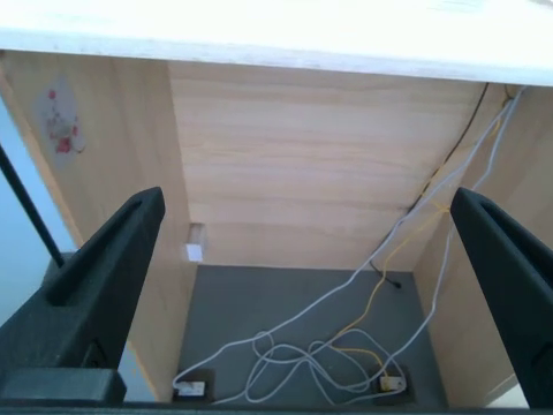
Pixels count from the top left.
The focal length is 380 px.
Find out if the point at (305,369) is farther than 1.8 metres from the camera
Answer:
no
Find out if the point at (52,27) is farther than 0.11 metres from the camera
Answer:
yes
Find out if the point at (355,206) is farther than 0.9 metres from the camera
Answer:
yes
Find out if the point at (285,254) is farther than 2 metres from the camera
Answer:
no
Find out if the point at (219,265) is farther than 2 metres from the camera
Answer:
no
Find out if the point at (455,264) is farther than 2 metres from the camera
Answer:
no
